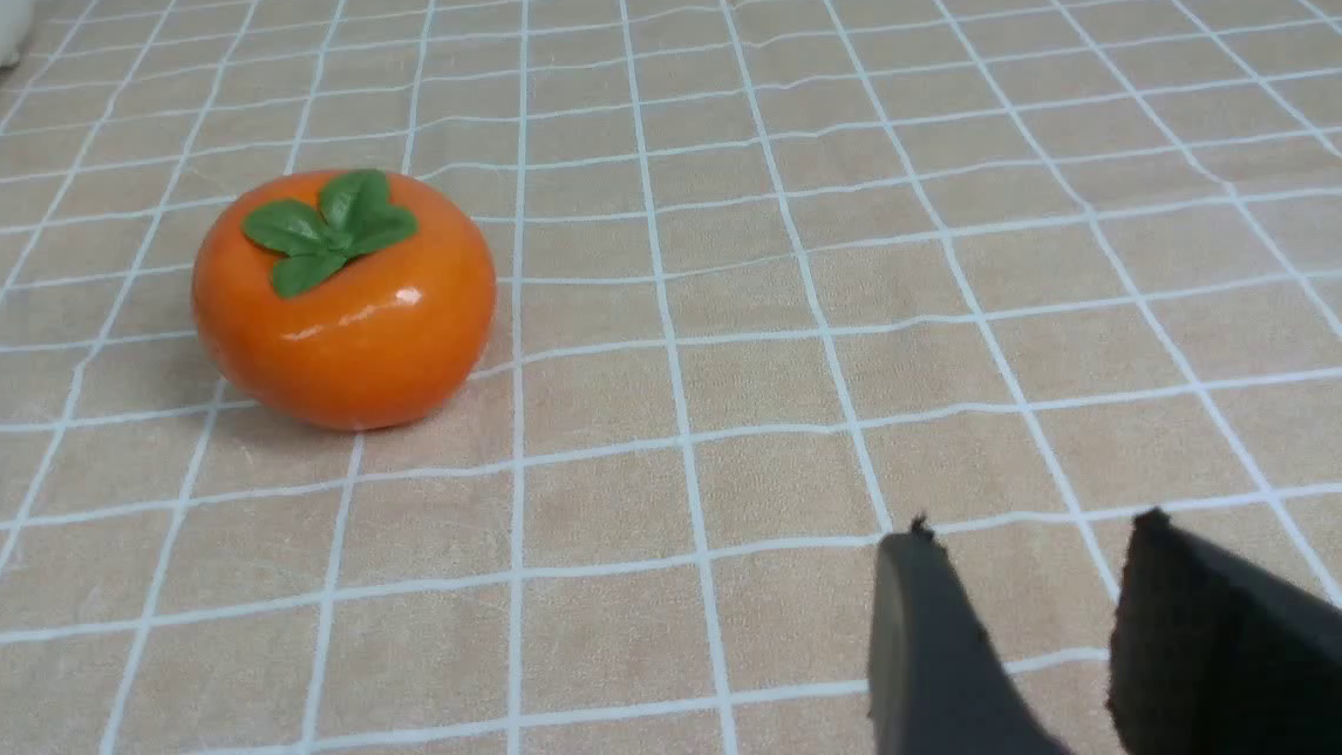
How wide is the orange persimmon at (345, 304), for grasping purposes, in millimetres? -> 82 mm.
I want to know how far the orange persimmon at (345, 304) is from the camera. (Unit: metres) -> 0.280 m.
